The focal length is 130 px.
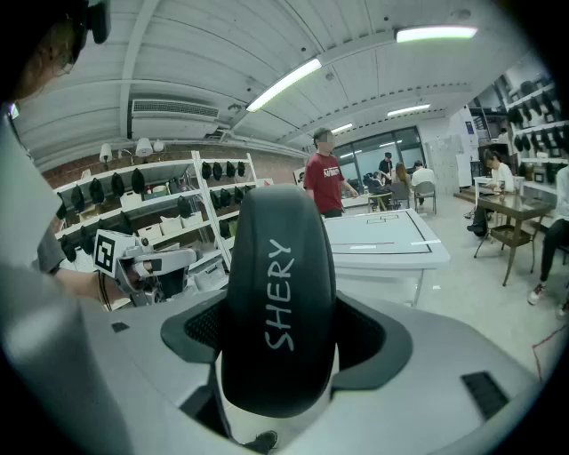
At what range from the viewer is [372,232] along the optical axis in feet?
1.72

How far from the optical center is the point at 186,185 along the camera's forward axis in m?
1.83

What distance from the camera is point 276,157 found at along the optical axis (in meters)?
3.98

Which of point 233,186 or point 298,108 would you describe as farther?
point 298,108

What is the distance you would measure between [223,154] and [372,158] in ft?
16.48

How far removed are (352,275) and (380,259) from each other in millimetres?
102

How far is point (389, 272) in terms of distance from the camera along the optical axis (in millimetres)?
315

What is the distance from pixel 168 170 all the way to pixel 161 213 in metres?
0.63

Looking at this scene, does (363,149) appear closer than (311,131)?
No

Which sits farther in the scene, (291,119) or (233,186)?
(291,119)

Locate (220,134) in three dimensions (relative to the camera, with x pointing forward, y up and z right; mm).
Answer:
(2164, 1754, -1272)

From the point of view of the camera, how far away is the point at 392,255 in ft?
1.09

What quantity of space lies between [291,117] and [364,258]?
362.0 cm

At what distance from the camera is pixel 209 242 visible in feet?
6.89

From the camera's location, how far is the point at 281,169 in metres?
4.12

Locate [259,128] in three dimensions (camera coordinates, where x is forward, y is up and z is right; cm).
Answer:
(291.7, 242.8, -66.4)

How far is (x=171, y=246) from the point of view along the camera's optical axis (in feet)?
4.32

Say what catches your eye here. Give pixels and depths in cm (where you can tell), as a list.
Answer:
- red shirt (324, 182): 134.8 cm
- black oblong case (277, 294)
